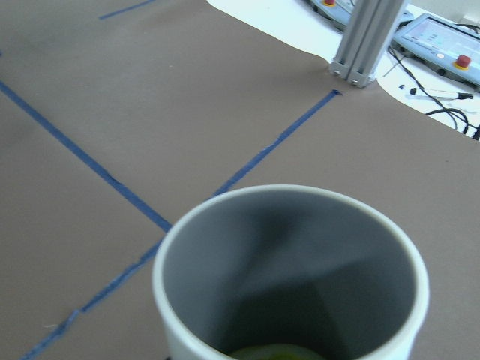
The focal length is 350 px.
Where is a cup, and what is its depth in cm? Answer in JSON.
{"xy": [298, 265], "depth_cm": 15.0}
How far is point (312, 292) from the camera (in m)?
0.153
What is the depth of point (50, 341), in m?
0.275
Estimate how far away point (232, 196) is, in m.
0.133
